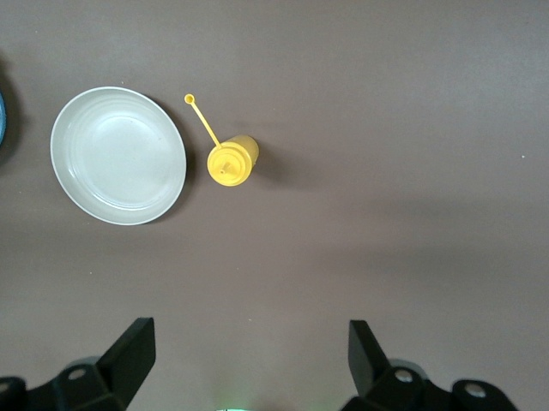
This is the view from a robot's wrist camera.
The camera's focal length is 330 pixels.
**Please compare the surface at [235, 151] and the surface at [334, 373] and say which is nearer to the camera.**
the surface at [235, 151]

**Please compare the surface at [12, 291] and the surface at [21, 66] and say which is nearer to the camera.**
the surface at [21, 66]

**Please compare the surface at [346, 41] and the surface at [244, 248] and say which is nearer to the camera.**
the surface at [346, 41]

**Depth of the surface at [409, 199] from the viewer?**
about 49.2 cm

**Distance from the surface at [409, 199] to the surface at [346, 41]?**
about 24.1 cm

